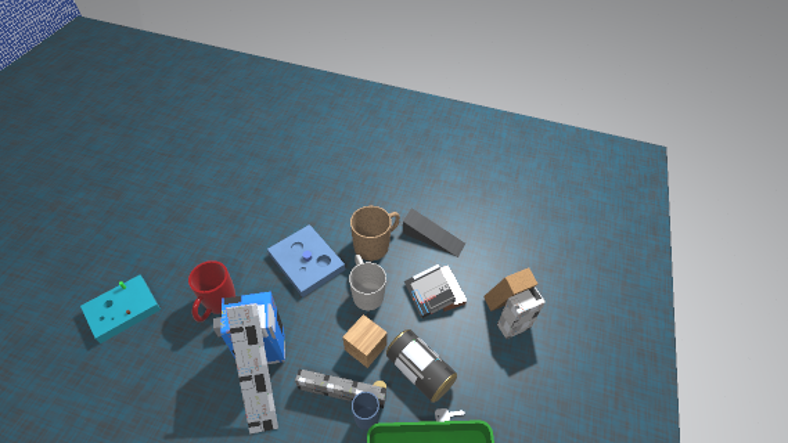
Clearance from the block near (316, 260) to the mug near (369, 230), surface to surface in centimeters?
4

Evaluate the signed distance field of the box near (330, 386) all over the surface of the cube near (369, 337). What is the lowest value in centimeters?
4

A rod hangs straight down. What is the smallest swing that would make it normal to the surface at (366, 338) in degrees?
0

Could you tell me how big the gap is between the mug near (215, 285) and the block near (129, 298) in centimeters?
8

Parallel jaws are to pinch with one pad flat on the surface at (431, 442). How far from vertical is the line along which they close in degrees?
0

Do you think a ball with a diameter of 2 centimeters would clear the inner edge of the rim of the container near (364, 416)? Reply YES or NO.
YES.

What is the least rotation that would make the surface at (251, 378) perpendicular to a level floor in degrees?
38

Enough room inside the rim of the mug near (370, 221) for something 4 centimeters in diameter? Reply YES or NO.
YES.

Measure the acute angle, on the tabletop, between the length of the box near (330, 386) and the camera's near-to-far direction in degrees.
79

